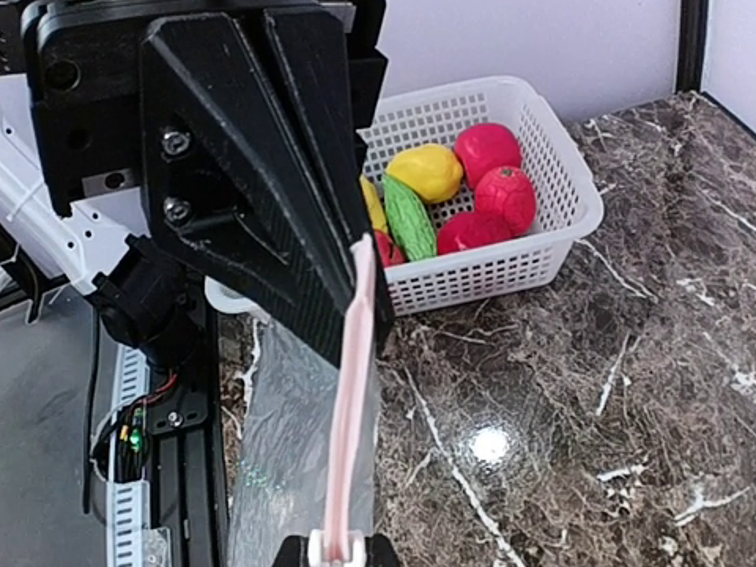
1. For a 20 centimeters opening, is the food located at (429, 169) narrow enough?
yes
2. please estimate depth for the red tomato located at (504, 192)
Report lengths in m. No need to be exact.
Depth: 0.49 meters.
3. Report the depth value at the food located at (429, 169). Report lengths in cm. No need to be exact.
About 55 centimeters from the camera.
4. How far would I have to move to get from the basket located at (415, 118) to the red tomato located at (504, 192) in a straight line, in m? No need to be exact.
Around 0.15 meters, point to point.
